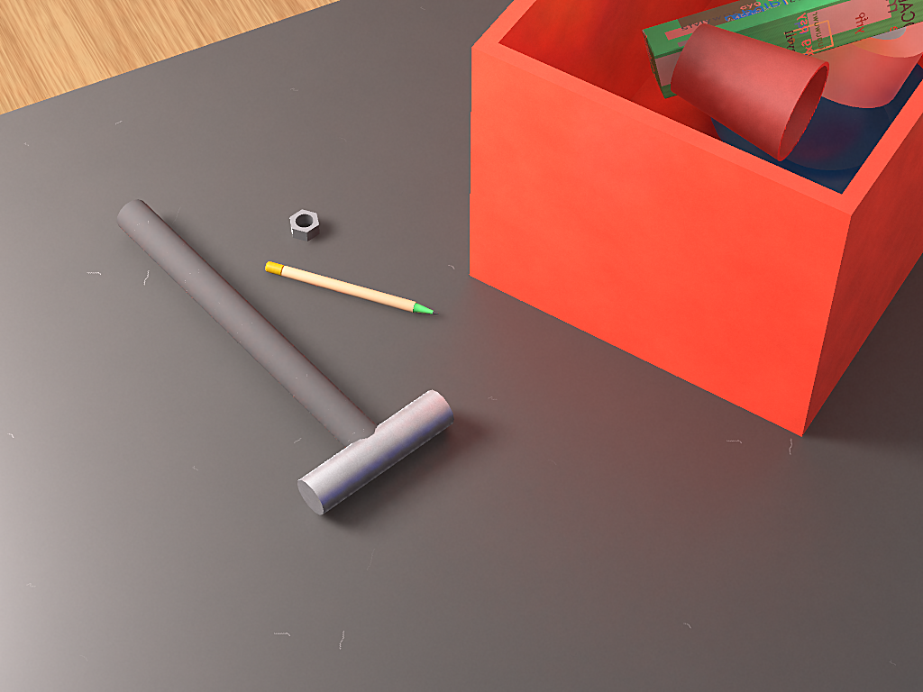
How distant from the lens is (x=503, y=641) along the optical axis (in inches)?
51.44

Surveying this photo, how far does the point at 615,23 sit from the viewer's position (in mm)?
1490

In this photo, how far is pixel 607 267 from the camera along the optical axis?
1394mm

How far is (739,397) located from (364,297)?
0.878ft

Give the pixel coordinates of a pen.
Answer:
(346, 288)

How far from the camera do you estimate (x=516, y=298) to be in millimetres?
1476

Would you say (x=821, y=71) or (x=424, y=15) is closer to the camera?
(x=821, y=71)

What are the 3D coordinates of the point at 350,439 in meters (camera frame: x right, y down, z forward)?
(-0.072, 0.061, 1.376)

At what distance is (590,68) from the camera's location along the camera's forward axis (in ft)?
4.877

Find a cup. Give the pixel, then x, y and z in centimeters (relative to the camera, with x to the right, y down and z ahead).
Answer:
[751,86], at (18.9, -16.9, 138.5)

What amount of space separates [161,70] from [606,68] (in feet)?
1.136

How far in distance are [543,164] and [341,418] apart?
0.211 meters

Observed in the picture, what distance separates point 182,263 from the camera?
1462mm

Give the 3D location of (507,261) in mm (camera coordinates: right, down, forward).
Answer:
(31, -58, 1453)

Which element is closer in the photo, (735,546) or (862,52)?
(735,546)

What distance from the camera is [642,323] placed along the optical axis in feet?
4.645

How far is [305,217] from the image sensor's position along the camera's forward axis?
1.513 metres

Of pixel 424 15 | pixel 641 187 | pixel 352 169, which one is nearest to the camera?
pixel 641 187

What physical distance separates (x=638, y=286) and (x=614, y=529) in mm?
161
